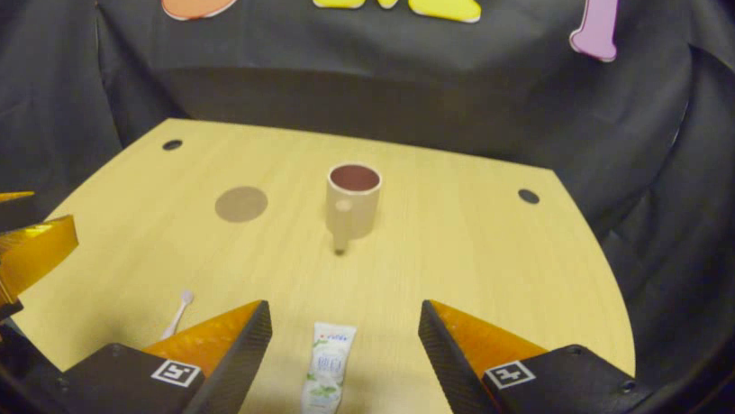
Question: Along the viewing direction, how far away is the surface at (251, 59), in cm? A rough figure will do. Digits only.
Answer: 56

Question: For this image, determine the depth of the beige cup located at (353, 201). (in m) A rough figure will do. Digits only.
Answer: 0.40

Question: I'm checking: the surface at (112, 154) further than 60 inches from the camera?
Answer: nope

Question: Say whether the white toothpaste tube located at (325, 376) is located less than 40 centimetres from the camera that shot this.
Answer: yep

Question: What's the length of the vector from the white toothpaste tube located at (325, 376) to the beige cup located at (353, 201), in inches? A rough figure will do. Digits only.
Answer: 10

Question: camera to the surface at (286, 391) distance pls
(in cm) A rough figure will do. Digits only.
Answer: 24

